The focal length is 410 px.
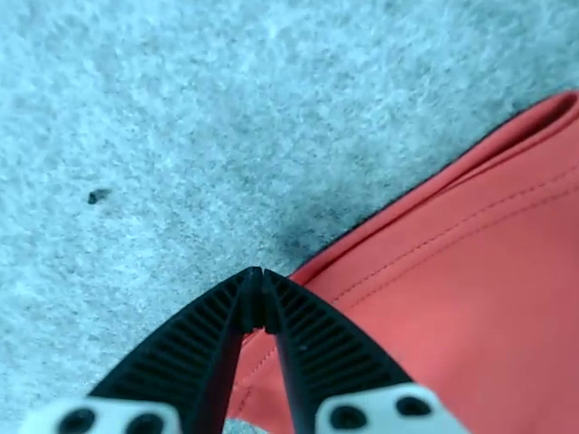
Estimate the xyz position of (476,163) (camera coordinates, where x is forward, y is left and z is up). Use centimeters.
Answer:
(10.7, -5.1, 1.3)

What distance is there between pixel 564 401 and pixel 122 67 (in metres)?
0.197

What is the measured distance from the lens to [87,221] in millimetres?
129

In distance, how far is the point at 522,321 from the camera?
13.9cm

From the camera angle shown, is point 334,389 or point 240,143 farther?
point 240,143

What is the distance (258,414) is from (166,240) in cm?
7.4

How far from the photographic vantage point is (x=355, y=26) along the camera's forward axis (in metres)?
0.093

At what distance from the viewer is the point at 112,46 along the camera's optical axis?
0.098m

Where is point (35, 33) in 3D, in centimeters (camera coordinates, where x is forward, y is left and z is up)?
(9.7, 5.7, 4.3)

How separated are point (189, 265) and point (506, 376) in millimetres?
124

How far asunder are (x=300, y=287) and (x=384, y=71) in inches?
2.35

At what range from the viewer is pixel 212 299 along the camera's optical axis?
4.40 inches

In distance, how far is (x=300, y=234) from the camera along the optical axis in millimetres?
128

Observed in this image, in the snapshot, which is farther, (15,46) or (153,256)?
(153,256)

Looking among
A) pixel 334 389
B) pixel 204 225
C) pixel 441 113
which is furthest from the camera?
pixel 204 225

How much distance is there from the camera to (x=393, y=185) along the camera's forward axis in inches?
4.59

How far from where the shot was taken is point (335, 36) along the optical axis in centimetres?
9.4

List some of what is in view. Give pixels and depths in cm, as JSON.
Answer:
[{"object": "red shirt", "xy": [452, 272], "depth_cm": 12.4}]
